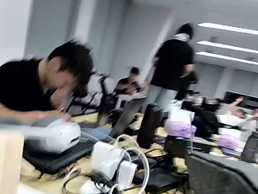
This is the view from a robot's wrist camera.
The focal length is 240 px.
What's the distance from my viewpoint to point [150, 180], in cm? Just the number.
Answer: 70.4
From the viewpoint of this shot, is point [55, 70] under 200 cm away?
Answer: yep
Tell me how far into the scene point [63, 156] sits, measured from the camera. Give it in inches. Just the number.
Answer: 27.5
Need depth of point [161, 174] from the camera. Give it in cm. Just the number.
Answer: 78.5
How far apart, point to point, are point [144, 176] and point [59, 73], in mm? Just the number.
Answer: 645
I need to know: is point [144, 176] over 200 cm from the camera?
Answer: nope
